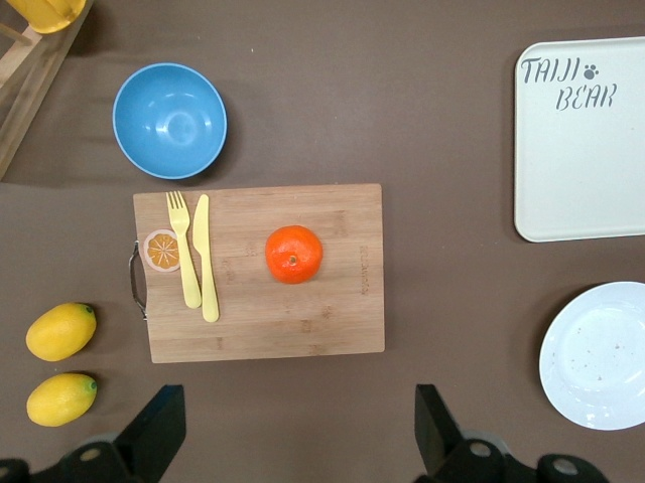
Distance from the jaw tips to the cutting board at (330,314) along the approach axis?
I'd say 38 centimeters.
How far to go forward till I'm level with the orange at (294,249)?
Around 32 centimeters forward.
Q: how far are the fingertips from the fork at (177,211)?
41 centimeters, roughly.
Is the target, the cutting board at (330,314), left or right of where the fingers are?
Easy: right.
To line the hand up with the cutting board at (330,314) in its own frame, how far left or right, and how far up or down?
Move the gripper 2 centimeters right and 7 centimeters down.
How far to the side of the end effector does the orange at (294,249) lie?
For the orange at (294,249): 3 centimeters left.
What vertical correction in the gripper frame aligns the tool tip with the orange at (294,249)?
In gripper coordinates, the vertical correction needed to align with the orange at (294,249) is 3 centimeters up.
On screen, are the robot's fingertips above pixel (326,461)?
Yes.
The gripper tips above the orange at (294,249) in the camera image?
No.
